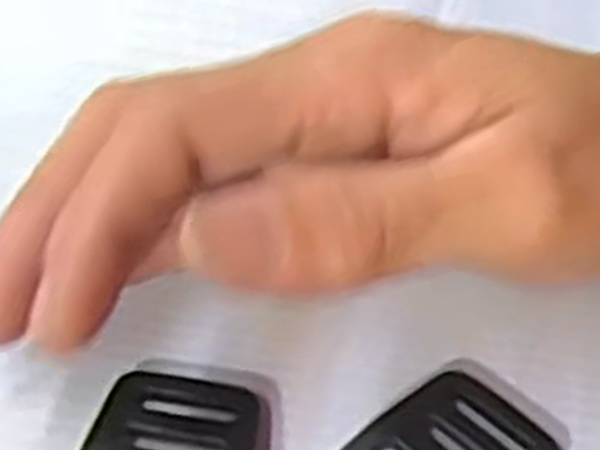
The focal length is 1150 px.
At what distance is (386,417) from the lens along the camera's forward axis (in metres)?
0.222

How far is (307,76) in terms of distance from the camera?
193 mm

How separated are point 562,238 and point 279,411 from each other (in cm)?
7.0

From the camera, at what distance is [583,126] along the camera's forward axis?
7.46 inches

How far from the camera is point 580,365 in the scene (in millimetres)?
234

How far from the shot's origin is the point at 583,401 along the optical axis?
23.0 centimetres

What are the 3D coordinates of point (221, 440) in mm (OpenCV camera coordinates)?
(-14, 40, 217)

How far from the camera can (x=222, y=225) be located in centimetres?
17.8

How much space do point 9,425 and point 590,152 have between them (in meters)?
0.119

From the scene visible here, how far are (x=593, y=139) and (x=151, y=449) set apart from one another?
0.320 ft

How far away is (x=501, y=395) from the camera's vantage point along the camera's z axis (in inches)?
9.06

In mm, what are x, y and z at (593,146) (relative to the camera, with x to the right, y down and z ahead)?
(49, -13, 190)

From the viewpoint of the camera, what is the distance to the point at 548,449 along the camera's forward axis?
0.222 metres

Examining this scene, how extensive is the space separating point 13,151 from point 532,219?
13.3cm

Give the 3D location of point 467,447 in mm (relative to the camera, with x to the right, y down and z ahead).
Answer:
(32, 41, 218)

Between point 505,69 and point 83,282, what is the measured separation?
0.078m

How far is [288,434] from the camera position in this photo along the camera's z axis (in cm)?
22.3
